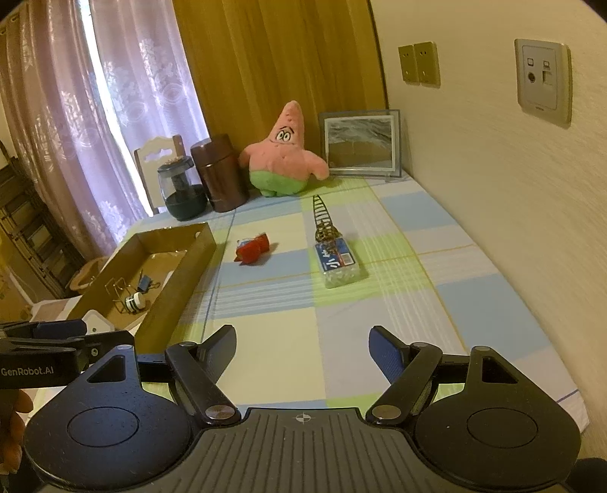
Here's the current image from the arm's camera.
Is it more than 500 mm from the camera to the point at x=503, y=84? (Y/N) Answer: N
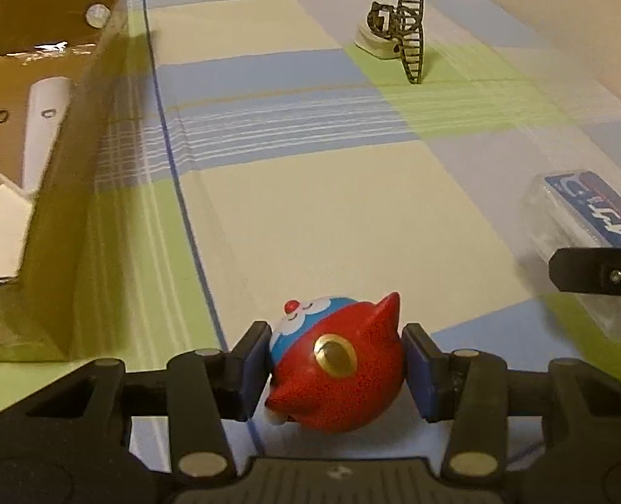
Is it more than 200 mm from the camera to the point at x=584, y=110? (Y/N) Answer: Y
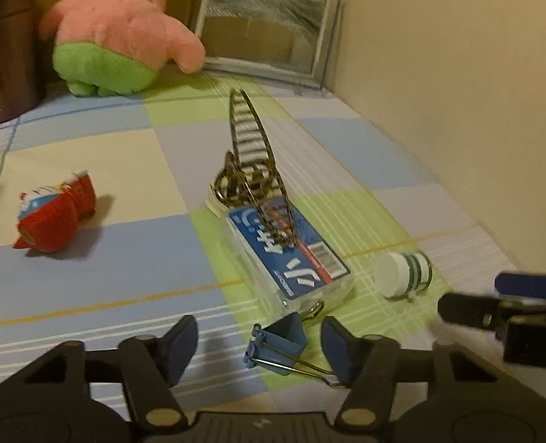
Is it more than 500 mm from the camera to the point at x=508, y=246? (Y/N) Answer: N
